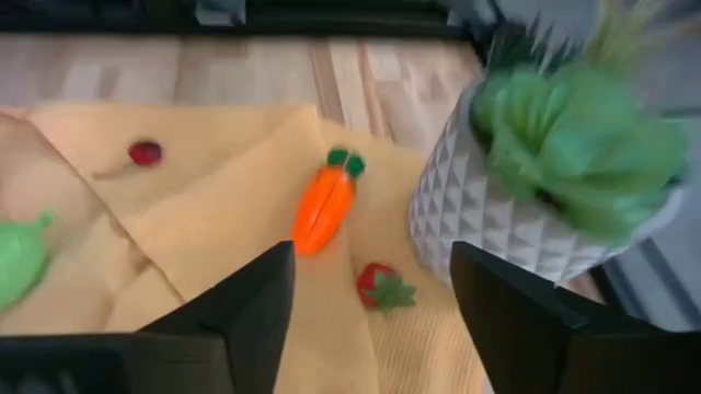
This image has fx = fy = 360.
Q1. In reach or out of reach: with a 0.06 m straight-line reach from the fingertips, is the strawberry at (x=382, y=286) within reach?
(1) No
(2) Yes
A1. 1

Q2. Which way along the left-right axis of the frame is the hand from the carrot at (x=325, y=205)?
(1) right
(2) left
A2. 1

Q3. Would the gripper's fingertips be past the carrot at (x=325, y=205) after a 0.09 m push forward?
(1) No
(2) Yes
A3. 1

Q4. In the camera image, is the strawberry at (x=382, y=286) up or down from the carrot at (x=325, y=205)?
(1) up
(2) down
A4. 2

